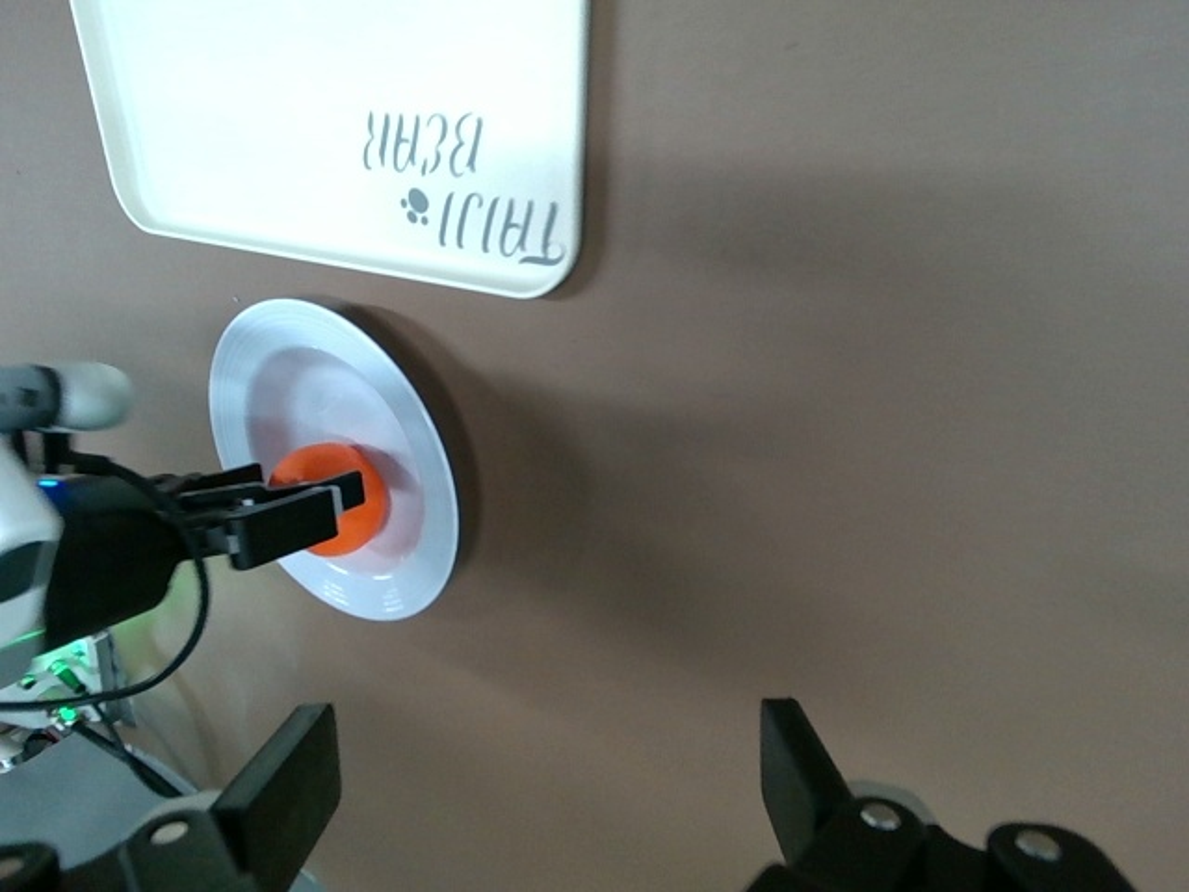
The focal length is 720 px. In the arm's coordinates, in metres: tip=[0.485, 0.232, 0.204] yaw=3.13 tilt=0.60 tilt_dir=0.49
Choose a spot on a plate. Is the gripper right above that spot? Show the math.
Plate: at (300, 380)
Spot straight below the gripper: (804, 429)
Gap right in the picture ≈ -0.321 m
Gap up in the picture ≈ -0.017 m (measured in the arm's xy plane; from this camera angle, the point appears above the landing spot)
Picture right, in the arm's axes = (cos(yaw), sin(yaw)) = (cos(3.13), sin(3.13)) = (-1.000, 0.012)
Picture up, in the arm's axes = (-sin(yaw), cos(yaw)) = (-0.012, -1.000)
Move = gap right * picture right + gap up * picture up = -0.321 * (-1.000, 0.012) + (-0.017) * (-0.012, -1.000) = (0.321, 0.013) m
Target = tip + move = (0.485, 0.232) + (0.321, 0.013) = (0.806, 0.245) m
Distance to move = sqrt(0.321^2 + 0.013^2) = 0.321 m
Lined up (within 0.02 m)? 0.321 >= 0.02, so no
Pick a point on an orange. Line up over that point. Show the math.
Orange: at (316, 463)
Spot straight below the gripper: (804, 429)
Gap right in the picture ≈ -0.286 m
Gap up in the picture ≈ -0.060 m
Picture right, in the arm's axes = (cos(yaw), sin(yaw)) = (cos(3.13), sin(3.13)) = (-1.000, 0.012)
Picture up, in the arm's axes = (-sin(yaw), cos(yaw)) = (-0.012, -1.000)
Move = gap right * picture right + gap up * picture up = -0.286 * (-1.000, 0.012) + (-0.060) * (-0.012, -1.000) = (0.287, 0.057) m
Target = tip + move = (0.485, 0.232) + (0.287, 0.057) = (0.772, 0.289) m
Distance to move = sqrt(0.287^2 + 0.057^2) = 0.293 m
Lined up to begin with (within 0.02 m)? 0.293 >= 0.02, so no
